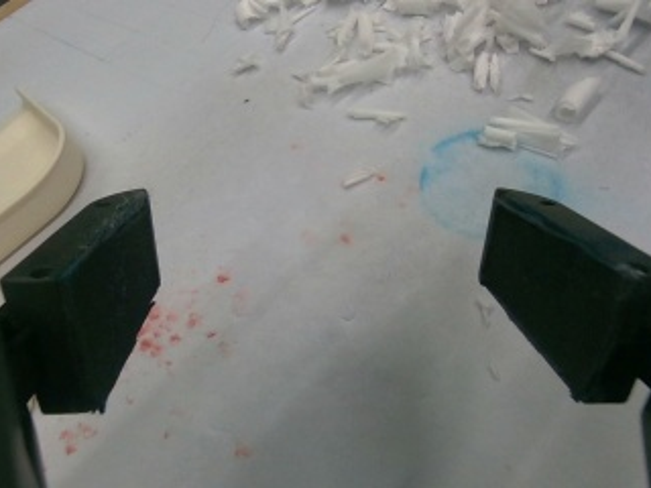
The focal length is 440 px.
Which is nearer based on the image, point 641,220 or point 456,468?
point 456,468

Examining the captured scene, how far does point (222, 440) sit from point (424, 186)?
108 millimetres

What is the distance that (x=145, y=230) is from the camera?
9.6cm

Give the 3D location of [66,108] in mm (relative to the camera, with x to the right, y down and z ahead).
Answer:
(-147, -76, 239)

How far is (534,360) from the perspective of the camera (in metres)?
0.12

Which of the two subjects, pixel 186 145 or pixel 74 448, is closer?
pixel 74 448

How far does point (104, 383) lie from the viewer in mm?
77

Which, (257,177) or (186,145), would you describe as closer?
(257,177)

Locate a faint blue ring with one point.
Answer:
[485,177]

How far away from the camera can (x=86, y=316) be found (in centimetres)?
7.2

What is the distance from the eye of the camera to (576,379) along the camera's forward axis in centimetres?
8.0

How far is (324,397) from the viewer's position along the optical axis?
0.417 ft

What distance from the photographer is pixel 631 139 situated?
15.7 cm

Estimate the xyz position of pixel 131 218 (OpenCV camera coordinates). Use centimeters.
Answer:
(-4.1, -0.5, 9.0)

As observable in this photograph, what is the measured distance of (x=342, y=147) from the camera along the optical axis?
0.18 meters

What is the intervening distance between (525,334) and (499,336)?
0.04 metres

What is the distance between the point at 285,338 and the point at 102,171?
12.9 cm

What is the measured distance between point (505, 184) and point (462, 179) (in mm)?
14
